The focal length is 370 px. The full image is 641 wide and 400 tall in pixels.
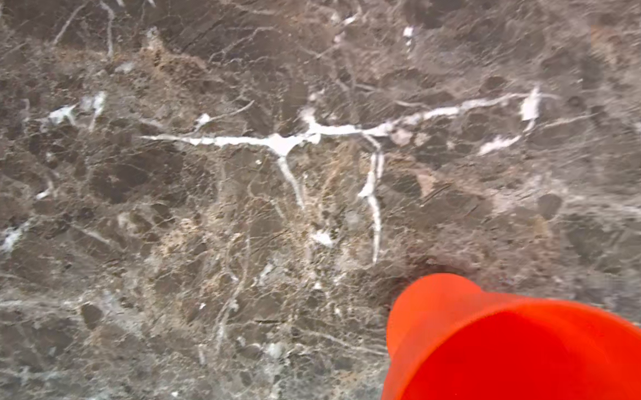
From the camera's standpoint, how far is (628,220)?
0.220 metres

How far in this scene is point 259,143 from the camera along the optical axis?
27.4cm

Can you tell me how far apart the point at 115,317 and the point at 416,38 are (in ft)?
0.927

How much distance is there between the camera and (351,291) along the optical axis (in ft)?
0.838

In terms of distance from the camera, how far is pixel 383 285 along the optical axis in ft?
0.824

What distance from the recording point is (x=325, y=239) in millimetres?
261

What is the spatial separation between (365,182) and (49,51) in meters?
0.246

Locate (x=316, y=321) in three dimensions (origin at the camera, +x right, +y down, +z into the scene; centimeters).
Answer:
(-0.1, 8.0, 25.9)

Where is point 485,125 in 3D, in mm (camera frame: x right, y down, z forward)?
(115, -48, 243)

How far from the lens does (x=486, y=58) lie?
0.245 m

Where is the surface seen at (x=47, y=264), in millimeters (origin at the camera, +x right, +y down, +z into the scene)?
(-193, 45, 300)

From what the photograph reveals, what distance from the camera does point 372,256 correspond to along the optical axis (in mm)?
254

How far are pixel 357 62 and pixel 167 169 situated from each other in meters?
0.153

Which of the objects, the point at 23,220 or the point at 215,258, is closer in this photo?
the point at 215,258

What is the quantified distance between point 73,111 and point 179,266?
130 millimetres

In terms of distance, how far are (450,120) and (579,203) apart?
103mm

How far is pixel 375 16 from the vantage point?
262 mm

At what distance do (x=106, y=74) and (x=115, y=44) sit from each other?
0.021m

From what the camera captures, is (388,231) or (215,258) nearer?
(388,231)

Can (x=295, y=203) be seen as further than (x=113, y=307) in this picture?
No

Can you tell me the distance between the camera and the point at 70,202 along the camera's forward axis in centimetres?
29.9
